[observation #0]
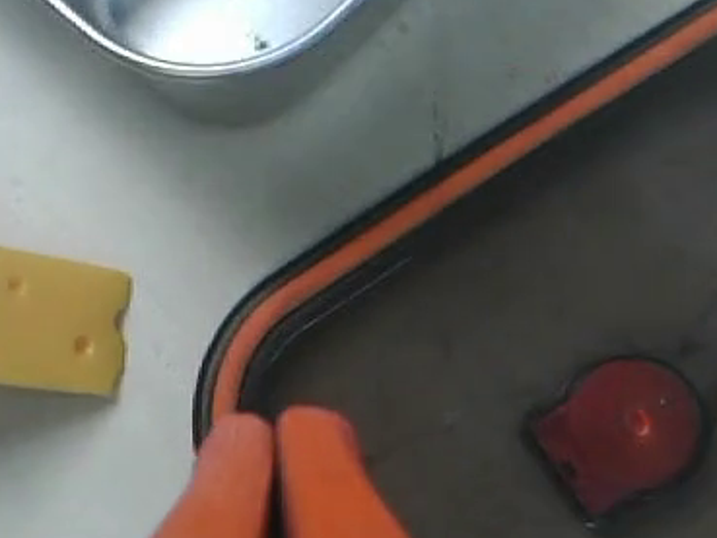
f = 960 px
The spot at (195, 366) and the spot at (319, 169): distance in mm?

61 mm

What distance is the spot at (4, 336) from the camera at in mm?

222 mm

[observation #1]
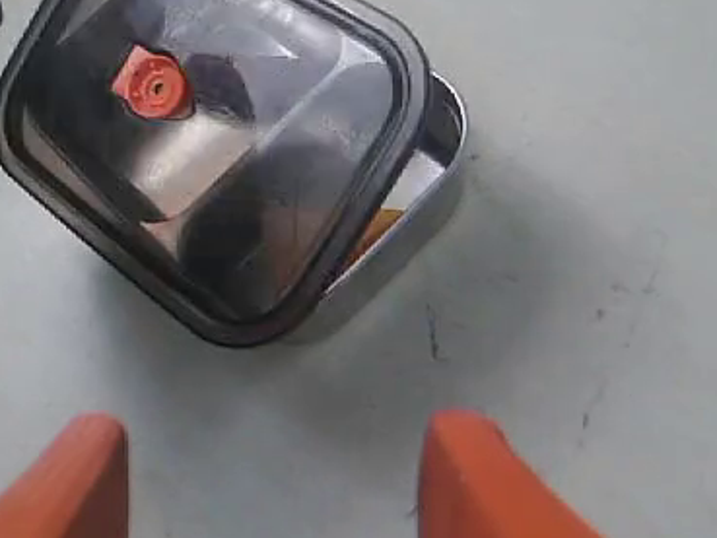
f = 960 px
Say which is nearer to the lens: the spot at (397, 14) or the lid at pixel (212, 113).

The lid at pixel (212, 113)

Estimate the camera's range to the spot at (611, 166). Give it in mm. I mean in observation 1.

470 mm

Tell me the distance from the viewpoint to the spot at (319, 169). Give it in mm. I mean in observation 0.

256 mm

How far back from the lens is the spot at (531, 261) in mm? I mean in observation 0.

250 mm

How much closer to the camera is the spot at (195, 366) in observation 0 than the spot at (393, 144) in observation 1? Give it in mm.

176 mm

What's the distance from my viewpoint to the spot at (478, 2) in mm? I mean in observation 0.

266 mm

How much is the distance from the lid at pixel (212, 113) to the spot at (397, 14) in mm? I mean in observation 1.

138 mm

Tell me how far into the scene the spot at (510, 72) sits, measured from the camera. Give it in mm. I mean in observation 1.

504 mm

